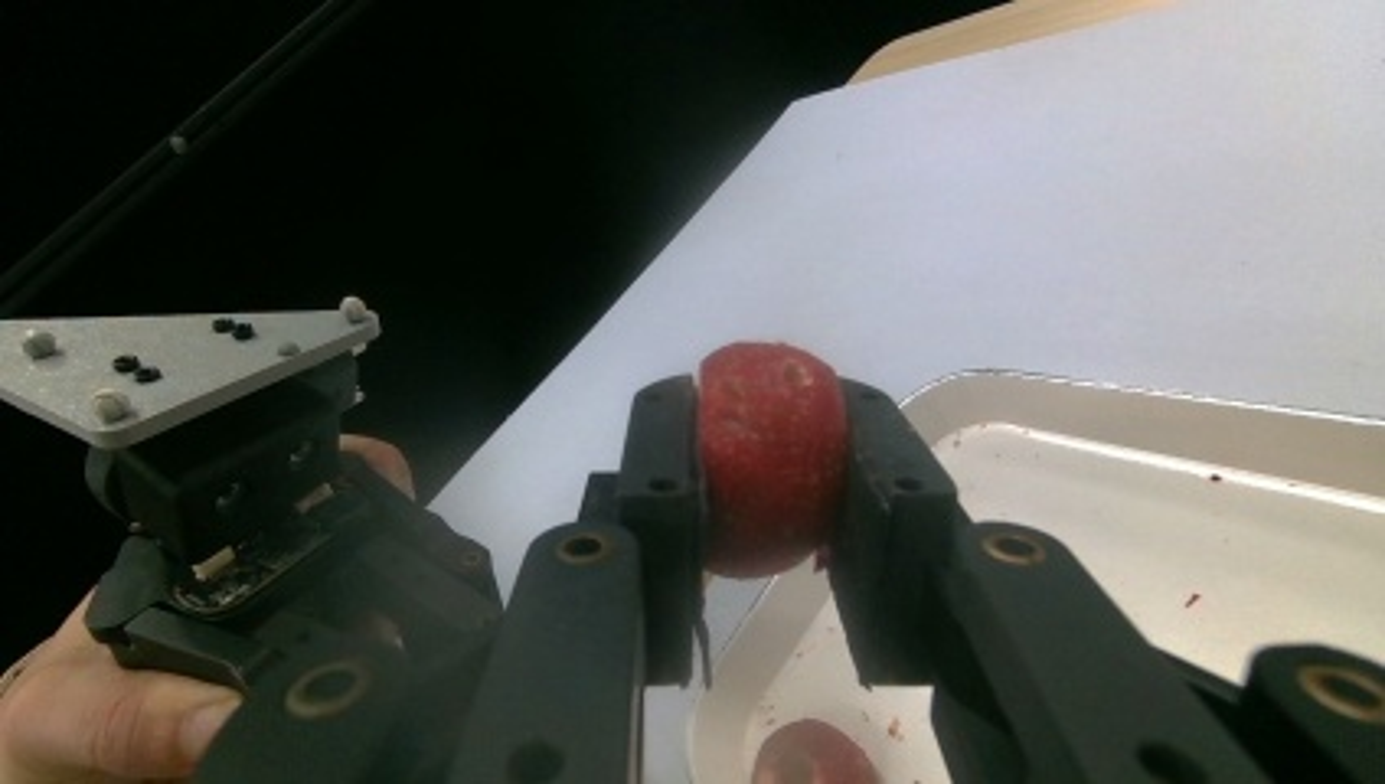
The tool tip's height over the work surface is 113 mm.
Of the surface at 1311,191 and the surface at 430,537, the surface at 430,537 is higher.
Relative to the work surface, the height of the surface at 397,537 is 110 mm.
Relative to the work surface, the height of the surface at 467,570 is 95 mm.
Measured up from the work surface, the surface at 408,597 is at 104 mm.
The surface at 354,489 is 124 mm above the work surface.
